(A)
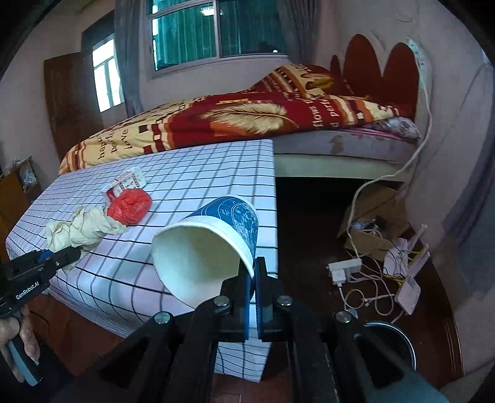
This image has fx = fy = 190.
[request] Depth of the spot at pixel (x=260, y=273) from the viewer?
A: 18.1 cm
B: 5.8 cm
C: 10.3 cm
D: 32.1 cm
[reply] C
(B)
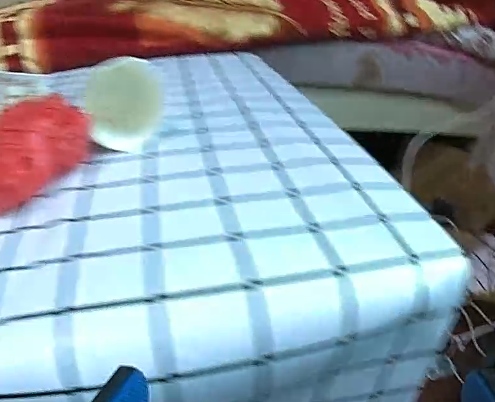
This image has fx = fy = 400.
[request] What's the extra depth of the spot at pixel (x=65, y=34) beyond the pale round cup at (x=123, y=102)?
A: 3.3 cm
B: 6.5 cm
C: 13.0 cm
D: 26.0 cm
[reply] D
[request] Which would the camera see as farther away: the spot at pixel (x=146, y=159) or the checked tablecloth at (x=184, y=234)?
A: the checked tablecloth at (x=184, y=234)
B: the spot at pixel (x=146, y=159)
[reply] B
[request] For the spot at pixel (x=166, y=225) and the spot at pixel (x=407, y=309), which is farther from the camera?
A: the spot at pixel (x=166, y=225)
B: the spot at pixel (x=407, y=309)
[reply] A
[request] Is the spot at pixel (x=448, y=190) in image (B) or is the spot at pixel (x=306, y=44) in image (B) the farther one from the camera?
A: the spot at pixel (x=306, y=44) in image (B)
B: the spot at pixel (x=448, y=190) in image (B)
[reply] B
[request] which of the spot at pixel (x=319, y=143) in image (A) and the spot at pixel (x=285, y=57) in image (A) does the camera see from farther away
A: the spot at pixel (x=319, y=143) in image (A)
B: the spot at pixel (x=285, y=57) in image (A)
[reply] B
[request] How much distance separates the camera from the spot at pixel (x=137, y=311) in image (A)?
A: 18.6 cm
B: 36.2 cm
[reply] A
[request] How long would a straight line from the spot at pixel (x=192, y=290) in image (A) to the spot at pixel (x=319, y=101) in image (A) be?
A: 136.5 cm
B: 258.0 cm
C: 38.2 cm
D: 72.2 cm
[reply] D
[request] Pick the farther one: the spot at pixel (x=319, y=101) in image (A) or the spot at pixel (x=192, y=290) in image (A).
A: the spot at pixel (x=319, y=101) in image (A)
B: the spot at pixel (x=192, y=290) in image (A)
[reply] A
